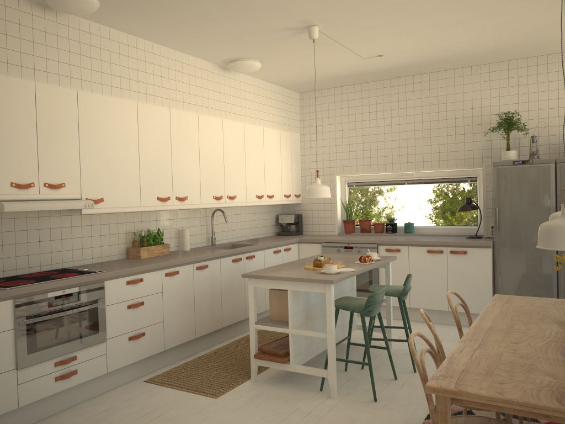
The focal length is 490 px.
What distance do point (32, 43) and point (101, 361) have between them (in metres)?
2.36

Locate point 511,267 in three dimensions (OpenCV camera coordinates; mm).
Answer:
(2348, 605, 5010)

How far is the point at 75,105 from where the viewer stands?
375 centimetres

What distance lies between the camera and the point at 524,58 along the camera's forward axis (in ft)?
17.5

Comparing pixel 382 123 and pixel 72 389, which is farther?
pixel 382 123

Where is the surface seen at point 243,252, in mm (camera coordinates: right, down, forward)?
(-417, 473, 5239)

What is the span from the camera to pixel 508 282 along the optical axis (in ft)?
16.5

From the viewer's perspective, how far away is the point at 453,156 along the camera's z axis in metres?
5.77

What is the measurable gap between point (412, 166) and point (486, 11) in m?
2.35

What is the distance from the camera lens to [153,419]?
327 centimetres

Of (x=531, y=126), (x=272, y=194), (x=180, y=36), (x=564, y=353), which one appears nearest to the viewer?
(x=564, y=353)

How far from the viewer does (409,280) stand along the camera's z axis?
13.3 ft

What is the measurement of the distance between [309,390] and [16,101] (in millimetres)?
2933

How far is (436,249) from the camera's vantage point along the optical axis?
17.6ft

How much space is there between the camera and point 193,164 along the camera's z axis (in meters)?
4.90

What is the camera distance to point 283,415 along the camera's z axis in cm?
327

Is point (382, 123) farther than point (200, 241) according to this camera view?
Yes

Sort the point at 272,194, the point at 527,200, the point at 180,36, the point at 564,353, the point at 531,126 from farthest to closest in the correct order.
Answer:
the point at 272,194
the point at 531,126
the point at 527,200
the point at 180,36
the point at 564,353

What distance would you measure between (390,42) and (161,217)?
2.83 metres

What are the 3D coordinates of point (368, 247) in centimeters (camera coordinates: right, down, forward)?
(101, 46, 573)

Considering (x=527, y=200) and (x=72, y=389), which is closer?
(x=72, y=389)

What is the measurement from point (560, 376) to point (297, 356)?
2.22 m

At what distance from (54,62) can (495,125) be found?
451 centimetres
